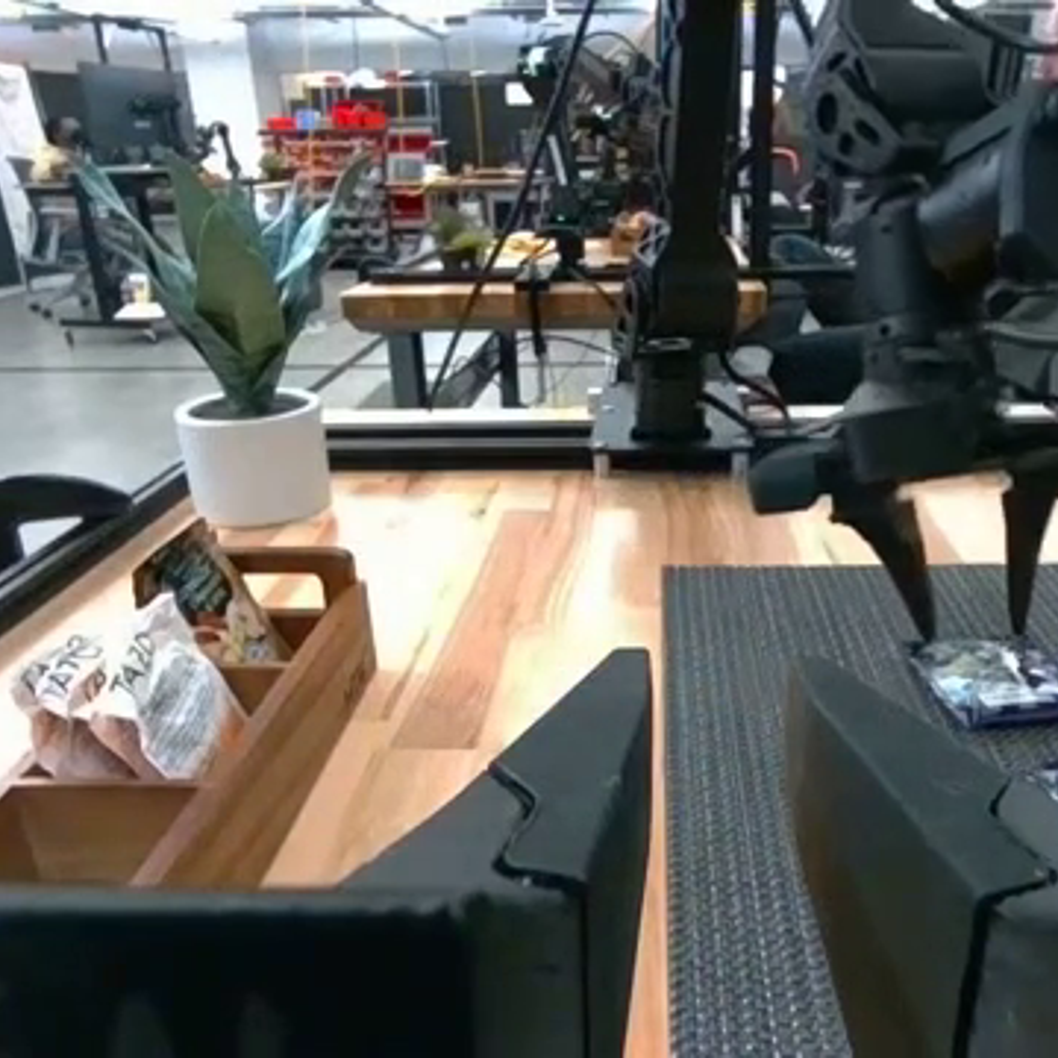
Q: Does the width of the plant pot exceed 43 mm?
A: Yes.
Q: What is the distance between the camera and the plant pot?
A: Maybe 658 mm.
